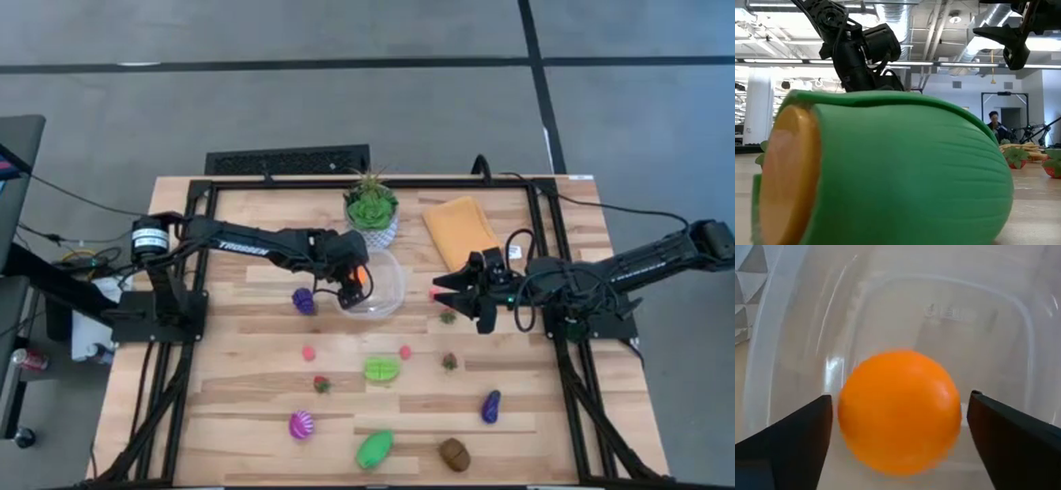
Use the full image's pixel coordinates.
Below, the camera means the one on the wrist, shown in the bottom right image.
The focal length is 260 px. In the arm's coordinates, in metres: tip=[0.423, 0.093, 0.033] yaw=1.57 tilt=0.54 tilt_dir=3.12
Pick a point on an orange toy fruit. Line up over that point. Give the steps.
Orange toy fruit: at (900, 411)
Where the gripper would land: (898, 404)
Gap right in the image ≈ -0.002 m
Gap up in the image ≈ -0.003 m
Image right, in the arm's axes = (cos(yaw), sin(yaw)) = (cos(1.57), sin(1.57)) = (0.001, 1.000)
Image up, in the arm's axes = (-sin(yaw), cos(yaw)) = (-1.000, 0.001)
Move = gap right × image right + gap up × image up = -0.002 × (0.001, 1.000) + (-0.003) × (-1.000, 0.001) = (0.003, -0.002) m
Target = tip + move = (0.423, 0.093) + (0.003, -0.002) = (0.426, 0.091) m
Distance to move = √(0.003² + (-0.002)²) = 0.004 m
Lined up before moving (within 0.02 m)? 0.004 < 0.02, so yes
